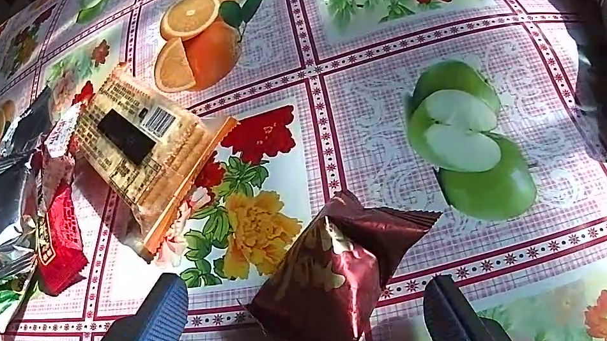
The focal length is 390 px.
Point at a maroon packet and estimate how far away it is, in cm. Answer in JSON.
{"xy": [315, 306], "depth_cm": 11.3}
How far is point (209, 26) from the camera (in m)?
0.238
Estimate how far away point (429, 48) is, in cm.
18.9
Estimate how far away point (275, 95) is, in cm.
20.7
